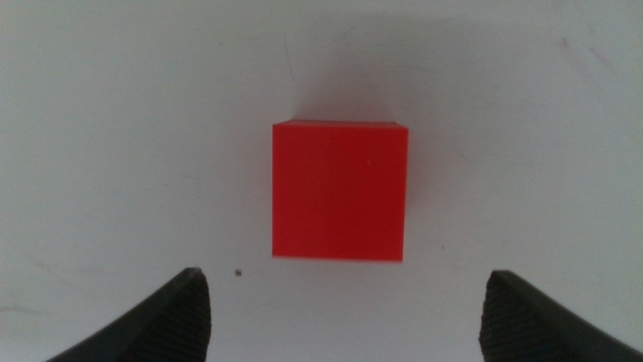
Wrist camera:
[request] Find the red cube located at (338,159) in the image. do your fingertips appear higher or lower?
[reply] Lower.
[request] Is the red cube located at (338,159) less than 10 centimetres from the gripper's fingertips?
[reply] Yep.
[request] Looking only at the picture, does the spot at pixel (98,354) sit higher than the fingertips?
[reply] Nope.
